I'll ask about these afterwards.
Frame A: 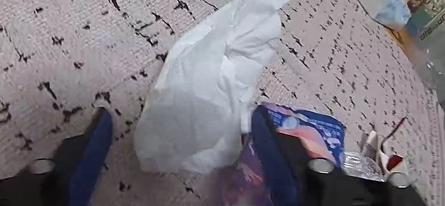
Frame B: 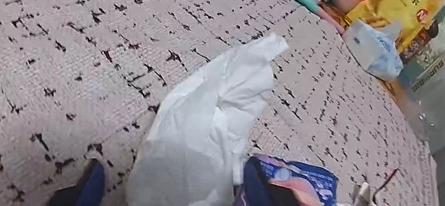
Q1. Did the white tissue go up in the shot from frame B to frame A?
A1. Yes

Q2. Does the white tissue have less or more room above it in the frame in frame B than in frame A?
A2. More

